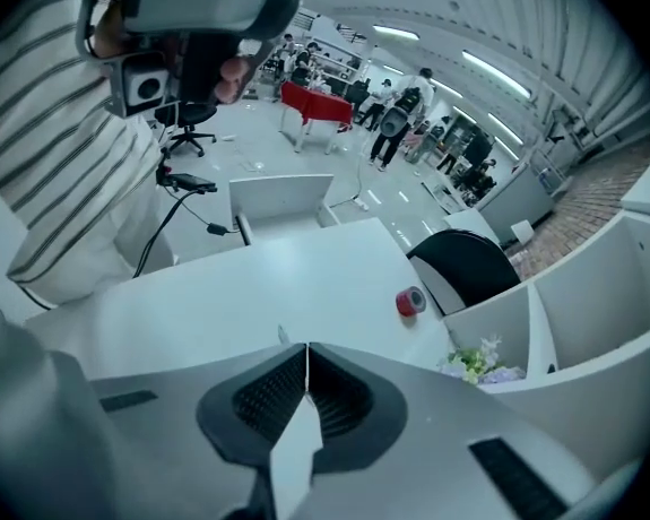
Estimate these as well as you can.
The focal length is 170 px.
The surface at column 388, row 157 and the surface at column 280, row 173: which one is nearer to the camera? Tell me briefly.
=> Closer: the surface at column 280, row 173
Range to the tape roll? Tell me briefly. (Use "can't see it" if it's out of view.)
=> Around 0.36 metres.
